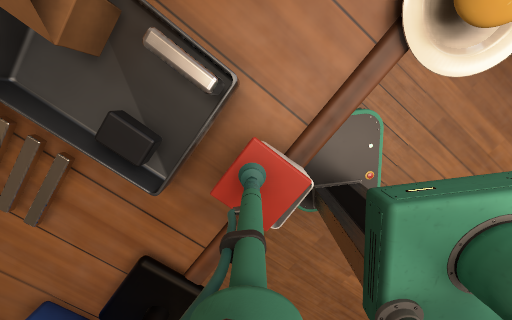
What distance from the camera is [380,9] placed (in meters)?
0.254

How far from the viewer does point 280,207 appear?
0.793 ft

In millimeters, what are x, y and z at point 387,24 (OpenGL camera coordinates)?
(175, 180, -259)

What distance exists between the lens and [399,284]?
0.359 metres

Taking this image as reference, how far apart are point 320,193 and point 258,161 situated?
85.2 cm

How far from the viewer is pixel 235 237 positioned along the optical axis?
112 mm

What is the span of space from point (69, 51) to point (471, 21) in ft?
1.619

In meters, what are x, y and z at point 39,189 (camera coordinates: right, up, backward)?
(-0.342, -0.047, -0.308)

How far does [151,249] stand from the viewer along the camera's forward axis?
358 mm

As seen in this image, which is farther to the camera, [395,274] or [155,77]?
[395,274]

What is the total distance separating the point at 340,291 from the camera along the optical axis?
1.632 metres

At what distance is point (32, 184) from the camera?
0.320 metres

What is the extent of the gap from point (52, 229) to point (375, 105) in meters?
1.471

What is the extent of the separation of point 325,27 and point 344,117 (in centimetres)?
12.2

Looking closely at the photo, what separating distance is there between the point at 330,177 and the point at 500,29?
856 mm

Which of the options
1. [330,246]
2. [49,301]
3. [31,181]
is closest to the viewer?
[31,181]

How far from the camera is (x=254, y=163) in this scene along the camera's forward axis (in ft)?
0.738

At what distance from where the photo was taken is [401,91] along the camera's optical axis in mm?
1186

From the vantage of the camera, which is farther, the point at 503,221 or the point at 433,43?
the point at 503,221

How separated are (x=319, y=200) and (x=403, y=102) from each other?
0.839 m

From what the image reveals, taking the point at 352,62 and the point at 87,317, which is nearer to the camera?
the point at 352,62

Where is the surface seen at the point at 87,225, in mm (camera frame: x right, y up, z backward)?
(-295, -115, -342)

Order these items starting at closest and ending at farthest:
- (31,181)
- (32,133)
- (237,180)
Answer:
1. (237,180)
2. (32,133)
3. (31,181)
